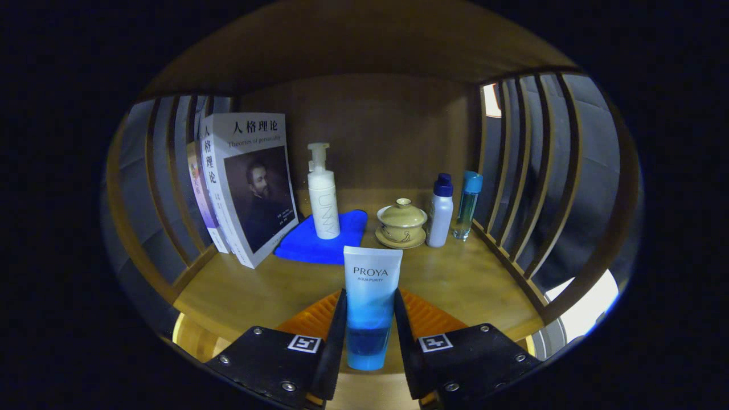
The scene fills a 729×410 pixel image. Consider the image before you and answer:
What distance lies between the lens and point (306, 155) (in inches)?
13.57

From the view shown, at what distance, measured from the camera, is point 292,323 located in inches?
3.08

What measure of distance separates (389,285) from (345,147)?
30.6 centimetres

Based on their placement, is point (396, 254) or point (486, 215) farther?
point (486, 215)

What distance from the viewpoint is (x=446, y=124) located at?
1.023ft

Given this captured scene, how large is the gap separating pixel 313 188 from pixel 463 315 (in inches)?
11.36

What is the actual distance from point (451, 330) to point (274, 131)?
0.36 metres

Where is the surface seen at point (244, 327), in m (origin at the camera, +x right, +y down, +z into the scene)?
(-0.151, 0.159, 0.142)

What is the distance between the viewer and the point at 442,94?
278 millimetres

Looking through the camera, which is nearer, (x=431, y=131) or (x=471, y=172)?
(x=471, y=172)

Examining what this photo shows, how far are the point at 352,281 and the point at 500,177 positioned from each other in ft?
0.97

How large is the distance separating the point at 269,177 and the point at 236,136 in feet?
0.35

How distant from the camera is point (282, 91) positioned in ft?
0.89

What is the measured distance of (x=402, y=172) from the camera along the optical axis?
36.4cm

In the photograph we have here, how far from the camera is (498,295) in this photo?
7.27 inches

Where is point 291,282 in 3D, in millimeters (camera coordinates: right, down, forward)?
(-109, 113, 230)

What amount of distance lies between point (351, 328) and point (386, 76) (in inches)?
16.96

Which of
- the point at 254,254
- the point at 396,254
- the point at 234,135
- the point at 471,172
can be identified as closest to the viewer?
the point at 396,254

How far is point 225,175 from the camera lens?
0.18 metres

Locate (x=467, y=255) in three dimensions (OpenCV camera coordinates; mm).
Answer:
(165, 84, 276)

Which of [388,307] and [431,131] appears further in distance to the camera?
[431,131]

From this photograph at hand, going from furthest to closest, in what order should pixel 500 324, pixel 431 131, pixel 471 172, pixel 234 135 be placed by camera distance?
pixel 431 131
pixel 471 172
pixel 234 135
pixel 500 324

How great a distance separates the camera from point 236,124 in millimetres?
174
